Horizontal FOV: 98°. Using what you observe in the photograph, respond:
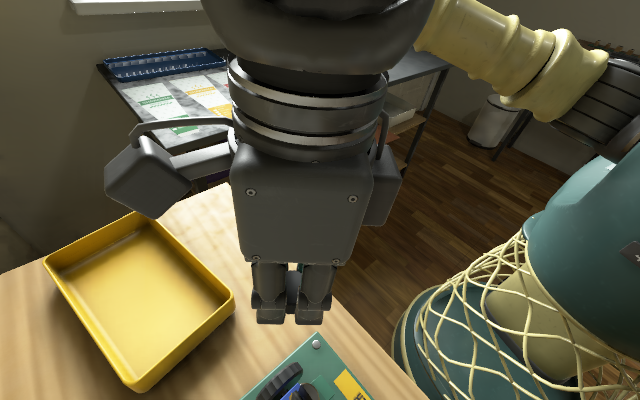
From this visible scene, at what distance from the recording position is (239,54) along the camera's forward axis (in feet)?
0.282

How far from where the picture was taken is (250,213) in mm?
110

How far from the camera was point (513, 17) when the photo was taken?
1.469 feet

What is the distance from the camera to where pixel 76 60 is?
0.840 m

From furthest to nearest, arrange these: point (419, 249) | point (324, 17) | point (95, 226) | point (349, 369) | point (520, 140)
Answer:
point (520, 140), point (419, 249), point (95, 226), point (349, 369), point (324, 17)

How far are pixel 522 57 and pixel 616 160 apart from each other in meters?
0.234

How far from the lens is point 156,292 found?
34.2cm

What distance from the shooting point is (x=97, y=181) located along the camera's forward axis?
108.0cm

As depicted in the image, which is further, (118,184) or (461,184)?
(461,184)

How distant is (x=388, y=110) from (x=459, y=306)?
1.060m

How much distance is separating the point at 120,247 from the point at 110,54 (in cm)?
82.9

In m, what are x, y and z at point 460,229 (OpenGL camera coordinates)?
(0.811, -0.170, -1.607)

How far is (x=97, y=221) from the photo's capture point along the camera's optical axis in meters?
1.173

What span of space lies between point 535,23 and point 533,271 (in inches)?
87.47

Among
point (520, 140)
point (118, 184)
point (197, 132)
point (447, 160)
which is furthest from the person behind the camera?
point (520, 140)

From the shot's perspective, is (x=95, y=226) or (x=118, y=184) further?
(x=95, y=226)

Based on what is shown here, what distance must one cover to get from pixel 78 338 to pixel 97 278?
71 mm

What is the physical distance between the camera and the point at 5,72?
0.758 metres

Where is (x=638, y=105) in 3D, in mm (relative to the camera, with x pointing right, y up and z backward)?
(497, 148, -435)

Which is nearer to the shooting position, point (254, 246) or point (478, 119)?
point (254, 246)

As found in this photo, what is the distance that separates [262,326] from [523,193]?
218.1 cm

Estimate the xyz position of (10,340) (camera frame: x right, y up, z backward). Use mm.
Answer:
(-324, -147, -292)

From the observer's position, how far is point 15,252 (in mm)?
902
